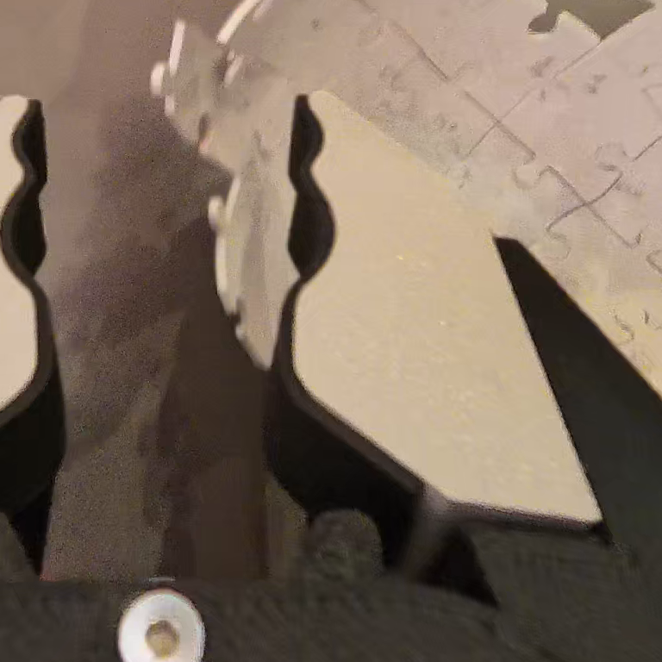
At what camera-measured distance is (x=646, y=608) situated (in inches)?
2.69

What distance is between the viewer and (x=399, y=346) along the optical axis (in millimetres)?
82

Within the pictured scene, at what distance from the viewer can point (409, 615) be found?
0.194 feet

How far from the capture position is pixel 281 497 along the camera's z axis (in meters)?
0.177

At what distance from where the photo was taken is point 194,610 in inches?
2.22

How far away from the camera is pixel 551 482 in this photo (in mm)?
74

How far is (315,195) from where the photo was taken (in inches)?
3.90

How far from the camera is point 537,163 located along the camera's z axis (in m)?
0.166
